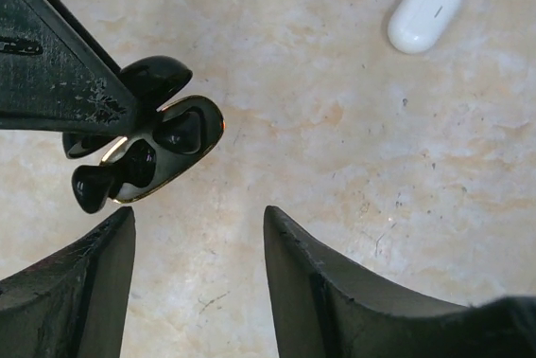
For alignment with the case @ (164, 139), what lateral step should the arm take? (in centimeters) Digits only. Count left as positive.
+1.2
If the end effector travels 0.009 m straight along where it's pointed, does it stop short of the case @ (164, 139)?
yes
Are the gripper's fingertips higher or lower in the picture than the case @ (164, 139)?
lower
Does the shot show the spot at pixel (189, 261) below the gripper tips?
yes
